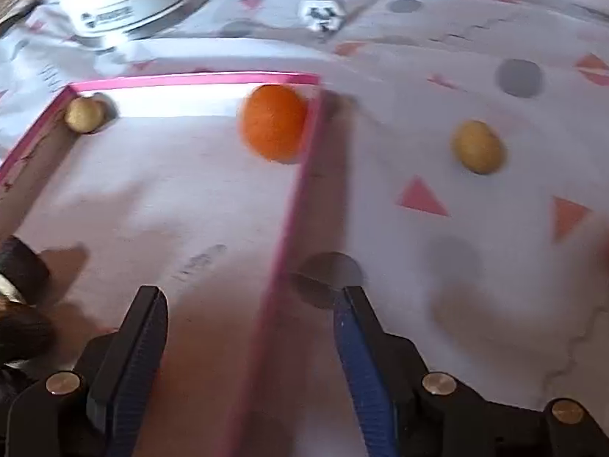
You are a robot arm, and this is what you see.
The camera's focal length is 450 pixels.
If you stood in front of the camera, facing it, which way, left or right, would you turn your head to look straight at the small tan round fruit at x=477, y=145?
left
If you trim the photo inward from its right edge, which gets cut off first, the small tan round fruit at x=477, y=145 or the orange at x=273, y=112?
the small tan round fruit
